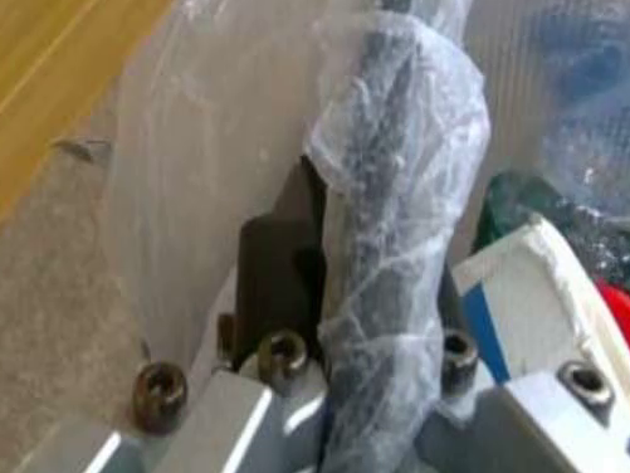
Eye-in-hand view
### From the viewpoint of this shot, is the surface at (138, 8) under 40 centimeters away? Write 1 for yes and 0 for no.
0

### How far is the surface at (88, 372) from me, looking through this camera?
Approximately 43.2 centimeters

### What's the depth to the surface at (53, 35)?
Approximately 43.9 centimeters

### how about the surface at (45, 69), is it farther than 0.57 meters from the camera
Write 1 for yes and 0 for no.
0

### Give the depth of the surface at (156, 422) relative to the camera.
Approximately 9.3 centimeters

